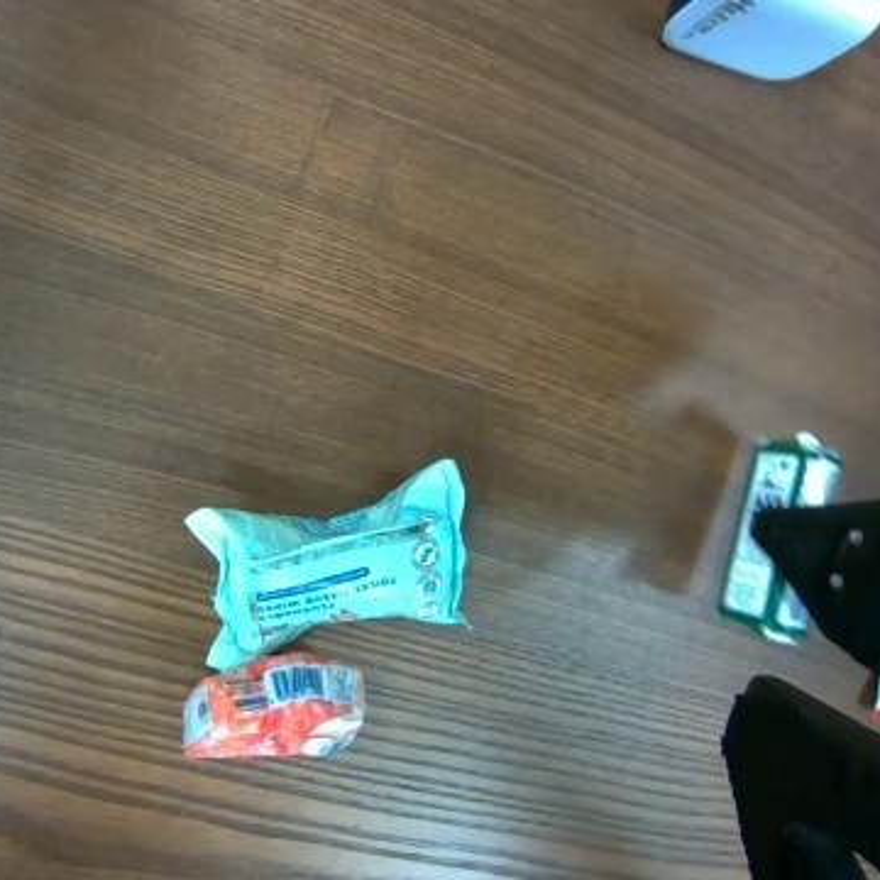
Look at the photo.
Robot, how far forward along the gripper's pointing direction is the orange packet @ (275, 710) from your fingertips (inches)? Tell me briefly.
Answer: About 6.9 inches, forward only.
What's the distance from my viewpoint to the teal packet @ (367, 563) (inches)? Tell me briefly.
Answer: Close to 13.2 inches.
Do we move right or left to line up with the teal packet @ (367, 563)? Tell me briefly.
Answer: Pretty sure it's right.
I need to center on the orange packet @ (275, 710). Shift left or right? Tell me briefly.
Answer: I'm going with left.
